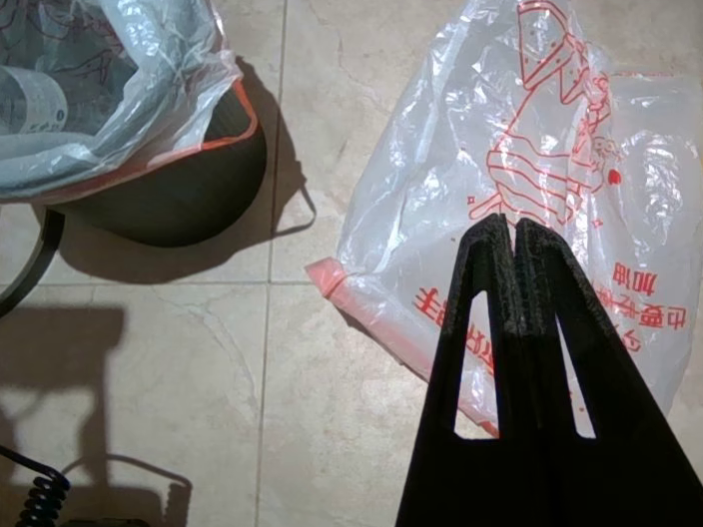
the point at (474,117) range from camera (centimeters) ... 61.5
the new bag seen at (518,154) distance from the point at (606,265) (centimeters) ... 14.0
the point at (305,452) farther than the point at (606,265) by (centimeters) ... 9.5
